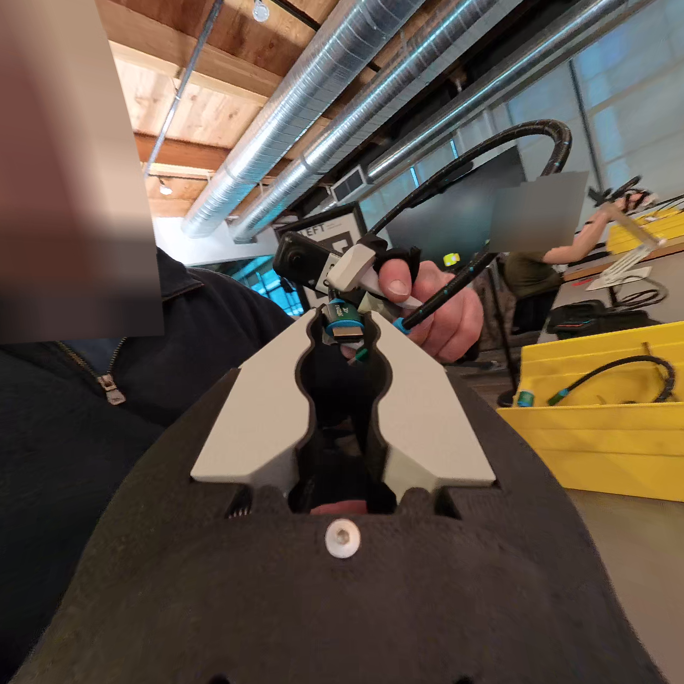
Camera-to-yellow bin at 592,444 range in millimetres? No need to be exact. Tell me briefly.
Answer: Roughly 270 mm.
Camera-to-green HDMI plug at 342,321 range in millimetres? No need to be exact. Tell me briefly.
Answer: Roughly 138 mm.
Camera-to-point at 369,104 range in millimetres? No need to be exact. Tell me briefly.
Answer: Roughly 2947 mm.
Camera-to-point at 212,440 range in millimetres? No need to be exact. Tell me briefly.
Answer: Roughly 71 mm.
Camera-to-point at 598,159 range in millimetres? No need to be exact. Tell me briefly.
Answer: Roughly 3569 mm.
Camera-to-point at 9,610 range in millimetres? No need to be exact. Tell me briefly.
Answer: Roughly 186 mm.
